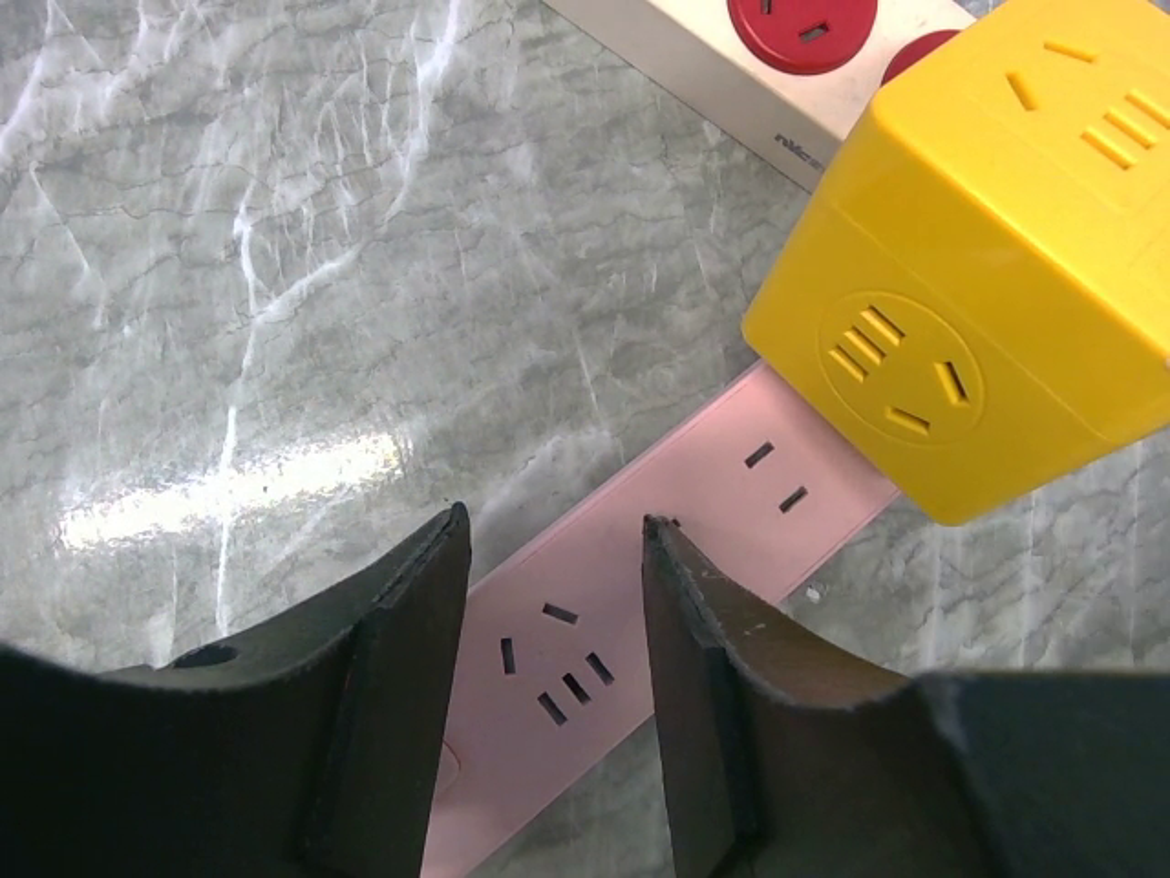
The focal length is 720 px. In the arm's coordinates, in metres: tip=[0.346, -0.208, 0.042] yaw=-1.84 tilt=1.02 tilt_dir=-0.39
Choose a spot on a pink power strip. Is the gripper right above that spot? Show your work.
Pink power strip: at (604, 624)
Going straight down, the gripper lands at: (551, 528)
Error right in the image ≈ 0.012 m
Error up in the image ≈ -0.020 m
Image right, in the arm's axes = (cos(yaw), sin(yaw)) = (cos(-1.84), sin(-1.84)) = (-0.266, -0.964)
Image up, in the arm's axes = (-sin(yaw), cos(yaw)) = (0.964, -0.266)
Move = error right · image right + error up · image up = 0.012 · (-0.266, -0.964) + (-0.020) · (0.964, -0.266) = (-0.022, -0.006) m
Goal = tip + move = (0.346, -0.208) + (-0.022, -0.006) = (0.324, -0.214) m
Length of the move = √((-0.022)² + (-0.006)²) = 0.023 m
Lined up (within 0.02 m)? 0.023 ≥ 0.02, so no
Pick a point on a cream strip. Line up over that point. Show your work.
Cream strip: at (805, 55)
Going straight down, the gripper lands at: (551, 528)
Error right in the image ≈ 0.057 m
Error up in the image ≈ 0.111 m
Image right, in the arm's axes = (cos(yaw), sin(yaw)) = (cos(-1.84), sin(-1.84)) = (-0.266, -0.964)
Image up, in the arm's axes = (-sin(yaw), cos(yaw)) = (0.964, -0.266)
Move = error right · image right + error up · image up = 0.057 · (-0.266, -0.964) + 0.111 · (0.964, -0.266) = (0.092, -0.084) m
Goal = tip + move = (0.346, -0.208) + (0.092, -0.084) = (0.438, -0.292) m
Length of the move = √(0.092² + (-0.084)²) = 0.125 m
Lined up before moving (within 0.02 m)? 0.125 ≥ 0.02, so no
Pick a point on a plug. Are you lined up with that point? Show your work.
Plug: at (988, 256)
Going straight down, the gripper lands at: (551, 528)
Error right in the image ≈ 0.047 m
Error up in the image ≈ 0.036 m
Image right, in the arm's axes = (cos(yaw), sin(yaw)) = (cos(-1.84), sin(-1.84)) = (-0.266, -0.964)
Image up, in the arm's axes = (-sin(yaw), cos(yaw)) = (0.964, -0.266)
Move = error right · image right + error up · image up = 0.047 · (-0.266, -0.964) + 0.036 · (0.964, -0.266) = (0.022, -0.055) m
Goal = tip + move = (0.346, -0.208) + (0.022, -0.055) = (0.368, -0.263) m
Length of the move = √(0.022² + (-0.055)²) = 0.059 m
Lined up (within 0.02 m)? 0.059 ≥ 0.02, so no
